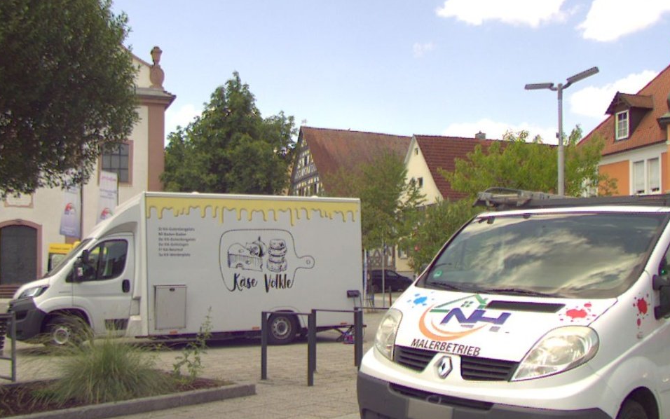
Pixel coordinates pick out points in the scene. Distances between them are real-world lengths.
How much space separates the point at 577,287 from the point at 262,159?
3305 cm

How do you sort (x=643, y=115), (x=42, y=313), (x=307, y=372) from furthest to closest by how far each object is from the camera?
1. (x=643, y=115)
2. (x=42, y=313)
3. (x=307, y=372)

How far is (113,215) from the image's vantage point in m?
11.9

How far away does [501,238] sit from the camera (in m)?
5.65

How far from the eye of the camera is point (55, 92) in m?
6.08

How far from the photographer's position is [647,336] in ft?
15.1

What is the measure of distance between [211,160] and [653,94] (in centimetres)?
2400

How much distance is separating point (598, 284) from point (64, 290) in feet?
30.6

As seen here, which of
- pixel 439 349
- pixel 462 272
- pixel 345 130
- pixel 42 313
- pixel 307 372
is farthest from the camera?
pixel 345 130

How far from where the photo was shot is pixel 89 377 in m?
6.71

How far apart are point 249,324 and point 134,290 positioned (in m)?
2.22

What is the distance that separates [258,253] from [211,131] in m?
27.7

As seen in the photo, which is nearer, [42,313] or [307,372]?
[307,372]

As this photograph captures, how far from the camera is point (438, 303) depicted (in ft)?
16.9

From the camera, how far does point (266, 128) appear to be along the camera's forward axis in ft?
131

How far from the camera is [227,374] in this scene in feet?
28.1

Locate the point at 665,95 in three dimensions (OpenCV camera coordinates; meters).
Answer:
(16.91, -5.55, 38.40)

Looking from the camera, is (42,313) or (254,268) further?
(254,268)

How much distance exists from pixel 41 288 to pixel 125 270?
4.77ft

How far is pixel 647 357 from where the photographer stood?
15.0 ft

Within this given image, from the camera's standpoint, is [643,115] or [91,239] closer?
[91,239]

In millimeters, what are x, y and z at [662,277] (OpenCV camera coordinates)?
(2136, 439, 4792)

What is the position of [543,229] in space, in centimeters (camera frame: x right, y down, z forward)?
(190, 19, 662)
